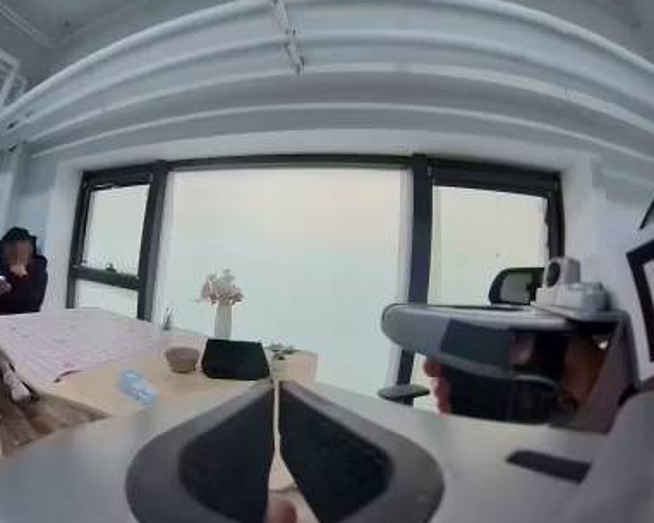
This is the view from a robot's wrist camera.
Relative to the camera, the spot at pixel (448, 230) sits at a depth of 1420mm.
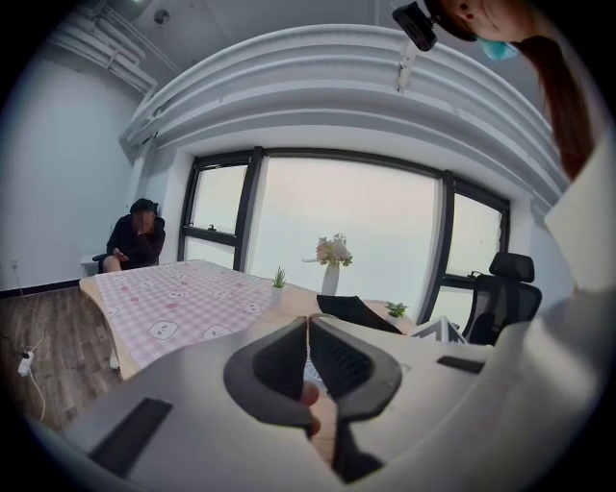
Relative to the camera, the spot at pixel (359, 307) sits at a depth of 643mm.
